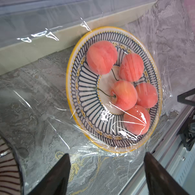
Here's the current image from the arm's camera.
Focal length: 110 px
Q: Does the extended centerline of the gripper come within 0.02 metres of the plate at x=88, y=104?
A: No
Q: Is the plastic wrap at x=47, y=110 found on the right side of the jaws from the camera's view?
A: No
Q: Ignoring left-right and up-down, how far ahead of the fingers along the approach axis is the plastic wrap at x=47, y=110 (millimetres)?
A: 72 millimetres
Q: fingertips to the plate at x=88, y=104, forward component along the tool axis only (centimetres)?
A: 9.6 centimetres
